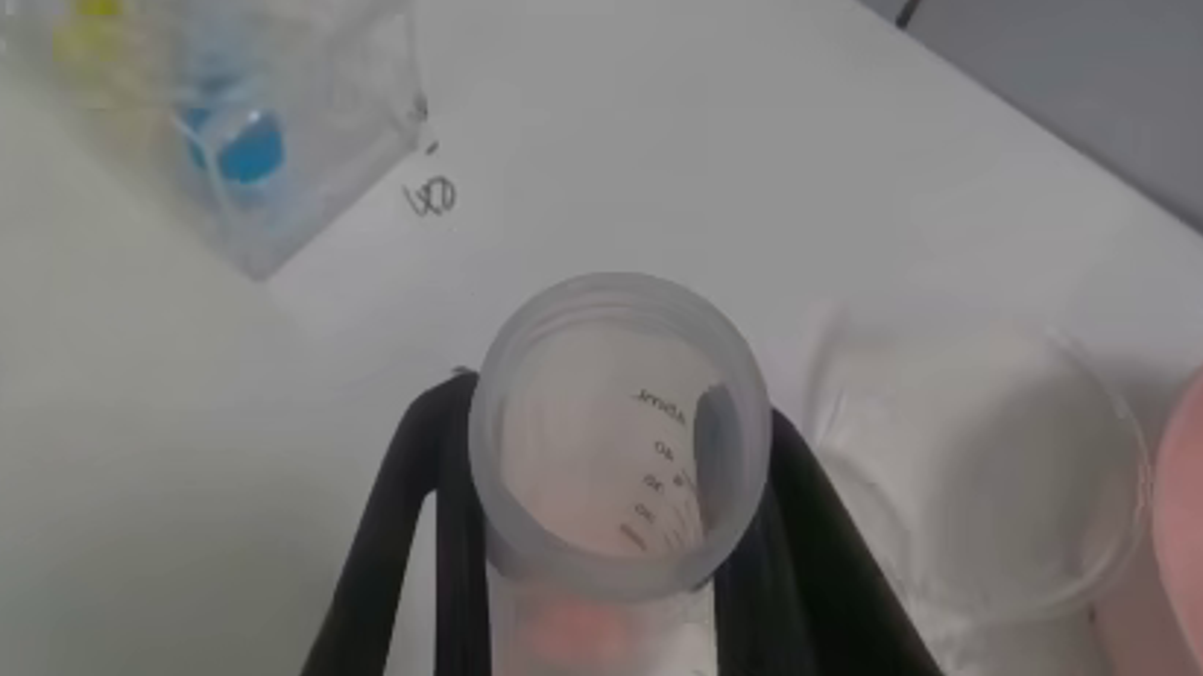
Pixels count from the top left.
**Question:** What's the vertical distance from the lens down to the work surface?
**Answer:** The camera is at 11.6in.

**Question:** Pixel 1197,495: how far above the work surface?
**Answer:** Its height is 1.0in.

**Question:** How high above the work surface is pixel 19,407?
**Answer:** Its height is 0.0in.

